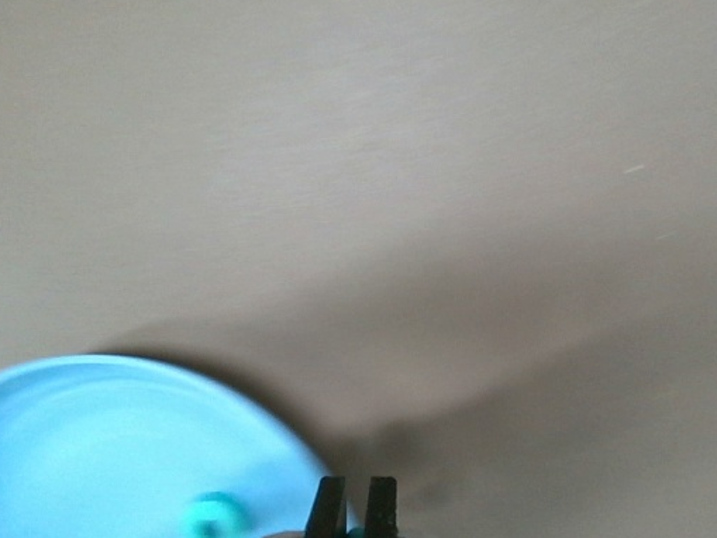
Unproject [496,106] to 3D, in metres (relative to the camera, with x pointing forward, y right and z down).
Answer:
(0.205, 0.052, -0.061)

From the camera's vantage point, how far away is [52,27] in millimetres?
219

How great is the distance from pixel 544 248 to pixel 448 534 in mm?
127

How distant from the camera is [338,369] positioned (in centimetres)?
22.2

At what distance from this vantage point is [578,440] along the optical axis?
215mm

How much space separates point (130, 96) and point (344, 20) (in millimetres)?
87

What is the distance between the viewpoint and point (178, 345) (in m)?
0.228

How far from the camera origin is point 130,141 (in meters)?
0.221

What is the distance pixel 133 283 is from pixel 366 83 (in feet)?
0.402

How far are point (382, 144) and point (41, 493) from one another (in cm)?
20.7

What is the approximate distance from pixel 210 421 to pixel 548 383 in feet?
0.456

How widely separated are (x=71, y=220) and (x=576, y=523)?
24.4cm

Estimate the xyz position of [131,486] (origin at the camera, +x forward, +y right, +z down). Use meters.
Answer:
(0.232, -0.097, 0.093)

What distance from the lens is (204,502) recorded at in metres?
0.226

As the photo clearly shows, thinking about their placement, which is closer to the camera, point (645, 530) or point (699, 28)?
point (699, 28)

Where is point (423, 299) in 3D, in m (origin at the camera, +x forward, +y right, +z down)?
(0.216, 0.026, 0.012)

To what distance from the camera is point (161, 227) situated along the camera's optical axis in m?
0.223

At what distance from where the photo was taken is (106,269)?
228 mm

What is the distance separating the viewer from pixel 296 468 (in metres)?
0.216
